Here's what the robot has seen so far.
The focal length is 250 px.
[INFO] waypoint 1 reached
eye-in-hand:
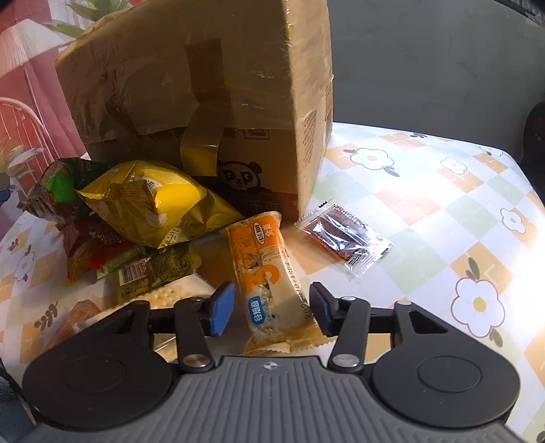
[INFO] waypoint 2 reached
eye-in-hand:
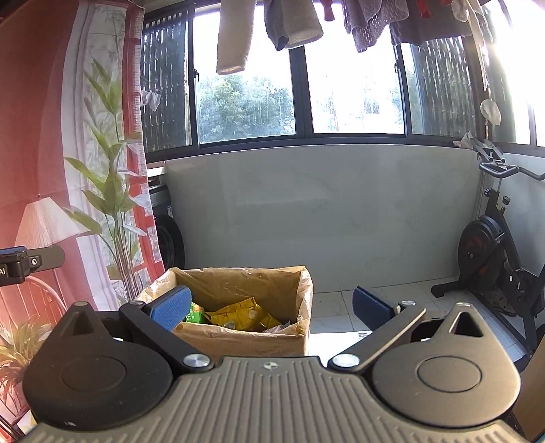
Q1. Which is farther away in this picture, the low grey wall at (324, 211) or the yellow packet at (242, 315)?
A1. the low grey wall

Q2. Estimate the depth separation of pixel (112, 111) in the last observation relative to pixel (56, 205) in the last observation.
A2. 18.4 cm

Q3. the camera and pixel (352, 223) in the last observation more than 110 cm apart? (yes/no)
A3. yes

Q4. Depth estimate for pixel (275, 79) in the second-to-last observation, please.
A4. 14.3 cm

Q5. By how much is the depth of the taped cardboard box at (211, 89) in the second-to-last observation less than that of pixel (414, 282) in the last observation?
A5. 146.2 cm

